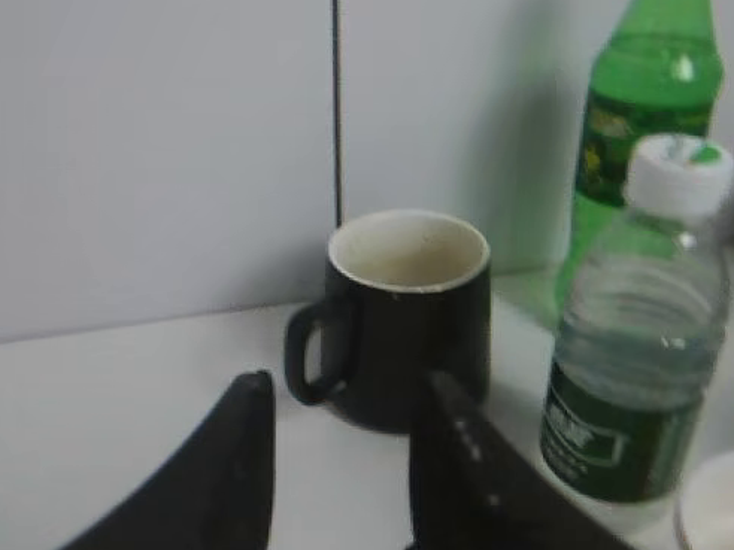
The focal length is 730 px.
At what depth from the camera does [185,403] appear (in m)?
0.391

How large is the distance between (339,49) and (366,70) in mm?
20

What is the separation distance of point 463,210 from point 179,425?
222 millimetres

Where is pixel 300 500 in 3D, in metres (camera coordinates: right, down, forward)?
(-0.030, 0.101, 0.337)

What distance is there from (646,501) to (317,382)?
15.1 centimetres

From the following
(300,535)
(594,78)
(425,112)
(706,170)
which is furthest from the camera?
(425,112)

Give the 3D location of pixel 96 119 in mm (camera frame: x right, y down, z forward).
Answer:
(-148, -84, 389)

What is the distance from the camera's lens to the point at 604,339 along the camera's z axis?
282mm

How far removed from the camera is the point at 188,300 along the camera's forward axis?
1.498ft

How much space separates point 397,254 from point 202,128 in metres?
0.131

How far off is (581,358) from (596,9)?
24.1 cm

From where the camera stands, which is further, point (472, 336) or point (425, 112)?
point (425, 112)

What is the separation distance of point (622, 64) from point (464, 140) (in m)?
0.110

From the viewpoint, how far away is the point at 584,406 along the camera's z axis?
293 mm

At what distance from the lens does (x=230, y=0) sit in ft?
1.235

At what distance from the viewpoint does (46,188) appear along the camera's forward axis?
40.1 cm

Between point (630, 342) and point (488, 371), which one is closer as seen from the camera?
point (630, 342)

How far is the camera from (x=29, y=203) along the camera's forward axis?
15.83 inches

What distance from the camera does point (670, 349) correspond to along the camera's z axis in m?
0.276

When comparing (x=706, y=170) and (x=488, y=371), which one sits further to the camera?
(x=488, y=371)

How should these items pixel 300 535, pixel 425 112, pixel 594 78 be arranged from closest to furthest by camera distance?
pixel 300 535 < pixel 594 78 < pixel 425 112

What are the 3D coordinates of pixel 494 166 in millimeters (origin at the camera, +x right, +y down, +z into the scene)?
(81, -69, 468)

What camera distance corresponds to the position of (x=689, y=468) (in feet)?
1.170
